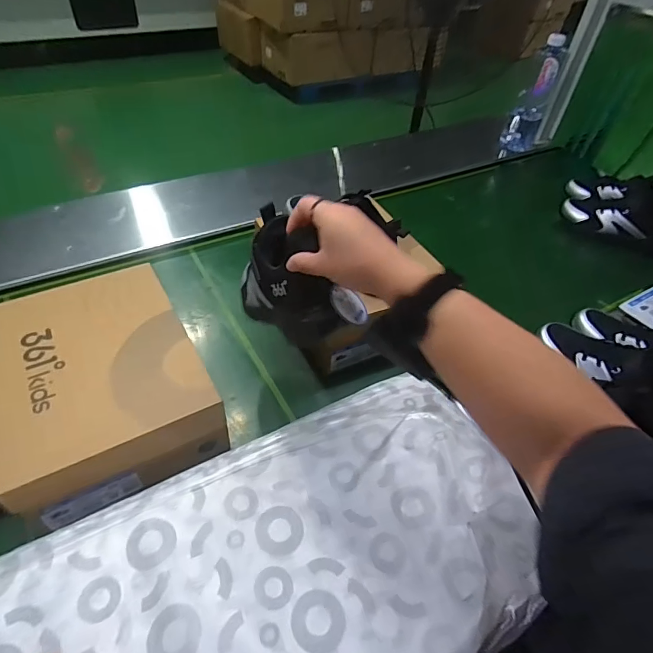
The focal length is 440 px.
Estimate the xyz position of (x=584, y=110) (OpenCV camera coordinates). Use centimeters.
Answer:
(62.2, -52.3, 108.2)

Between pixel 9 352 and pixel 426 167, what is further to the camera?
pixel 426 167

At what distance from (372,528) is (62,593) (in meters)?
0.296

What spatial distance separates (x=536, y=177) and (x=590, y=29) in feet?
1.145

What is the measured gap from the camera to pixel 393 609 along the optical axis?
1.338 ft

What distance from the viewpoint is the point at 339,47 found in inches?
88.48

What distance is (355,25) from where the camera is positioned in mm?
2199

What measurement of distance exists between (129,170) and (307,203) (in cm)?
223.7

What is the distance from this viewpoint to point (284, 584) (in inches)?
16.33

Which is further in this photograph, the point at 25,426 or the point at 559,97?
the point at 559,97

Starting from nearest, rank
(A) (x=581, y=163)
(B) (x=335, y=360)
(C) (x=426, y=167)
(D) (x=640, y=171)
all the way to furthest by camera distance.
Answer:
(B) (x=335, y=360)
(D) (x=640, y=171)
(A) (x=581, y=163)
(C) (x=426, y=167)

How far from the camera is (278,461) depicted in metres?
0.504

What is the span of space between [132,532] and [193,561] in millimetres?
71

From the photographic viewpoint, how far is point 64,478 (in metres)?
0.458

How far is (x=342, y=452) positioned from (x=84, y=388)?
312mm

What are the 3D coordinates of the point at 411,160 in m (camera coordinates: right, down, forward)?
(0.314, -0.617, 1.645)

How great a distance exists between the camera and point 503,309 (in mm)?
1153

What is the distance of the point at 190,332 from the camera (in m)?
0.718

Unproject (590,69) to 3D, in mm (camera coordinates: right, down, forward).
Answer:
(605, -591, 1029)

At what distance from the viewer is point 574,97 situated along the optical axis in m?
1.088

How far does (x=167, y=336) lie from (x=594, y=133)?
1.108 meters

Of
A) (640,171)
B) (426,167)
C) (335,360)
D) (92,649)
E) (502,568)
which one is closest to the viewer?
(92,649)

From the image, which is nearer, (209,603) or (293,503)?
(209,603)
